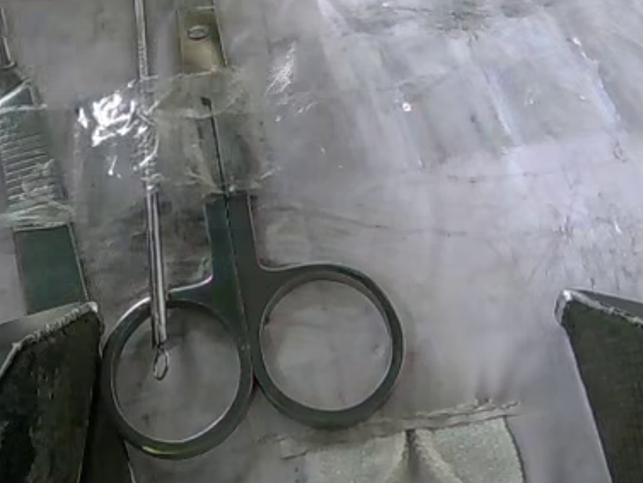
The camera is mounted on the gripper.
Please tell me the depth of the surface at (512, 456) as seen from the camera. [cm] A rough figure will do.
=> 9
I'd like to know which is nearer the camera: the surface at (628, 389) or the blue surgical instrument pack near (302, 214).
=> surface at (628, 389)
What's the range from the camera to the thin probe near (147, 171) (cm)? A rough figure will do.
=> 12
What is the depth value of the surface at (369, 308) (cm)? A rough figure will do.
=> 11
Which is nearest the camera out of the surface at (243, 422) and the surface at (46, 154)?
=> surface at (243, 422)
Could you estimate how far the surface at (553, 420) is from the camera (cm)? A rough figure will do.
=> 10
